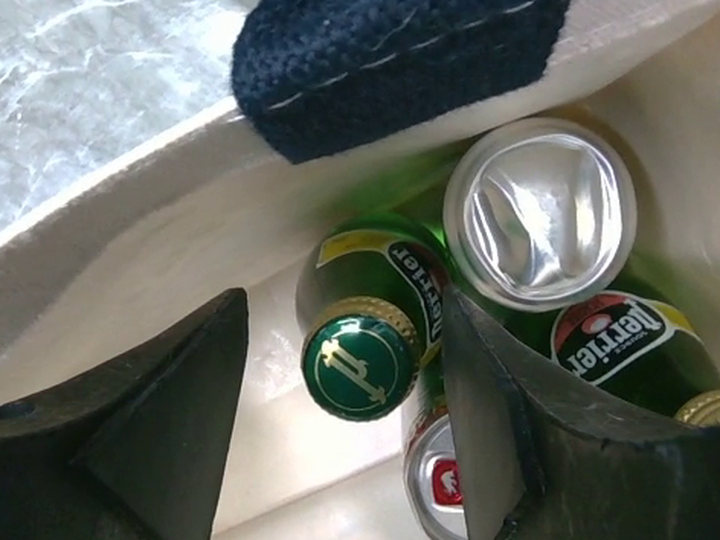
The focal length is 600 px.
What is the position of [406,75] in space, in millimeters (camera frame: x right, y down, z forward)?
(5, -22, 67)

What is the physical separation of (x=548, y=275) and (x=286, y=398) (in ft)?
0.653

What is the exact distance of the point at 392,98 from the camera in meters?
0.072

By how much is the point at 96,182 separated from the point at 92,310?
59 mm

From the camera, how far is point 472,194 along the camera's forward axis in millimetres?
171

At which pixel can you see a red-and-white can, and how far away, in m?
(438, 479), 0.195 m

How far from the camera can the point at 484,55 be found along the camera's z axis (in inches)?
2.67

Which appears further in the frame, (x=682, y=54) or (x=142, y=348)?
(x=682, y=54)

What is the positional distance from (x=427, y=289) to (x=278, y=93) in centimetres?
13.7

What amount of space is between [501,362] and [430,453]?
0.107 meters

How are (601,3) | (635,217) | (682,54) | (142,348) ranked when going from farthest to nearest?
(635,217) > (682,54) > (142,348) > (601,3)

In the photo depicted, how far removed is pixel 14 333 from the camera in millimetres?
91

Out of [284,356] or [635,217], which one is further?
[284,356]

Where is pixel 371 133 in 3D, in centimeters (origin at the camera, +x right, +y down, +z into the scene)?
(0.2, -1.9, 8.1)

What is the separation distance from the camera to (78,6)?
31.8 cm

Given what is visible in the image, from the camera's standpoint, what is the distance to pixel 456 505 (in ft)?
0.640

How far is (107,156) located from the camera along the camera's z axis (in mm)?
326

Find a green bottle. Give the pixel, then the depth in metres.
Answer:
(366, 278), 0.186 metres

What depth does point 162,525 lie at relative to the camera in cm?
9.3

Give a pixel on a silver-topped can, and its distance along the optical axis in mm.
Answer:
(542,209), 168 mm

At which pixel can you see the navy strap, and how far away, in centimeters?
(405,11), 5.7 centimeters
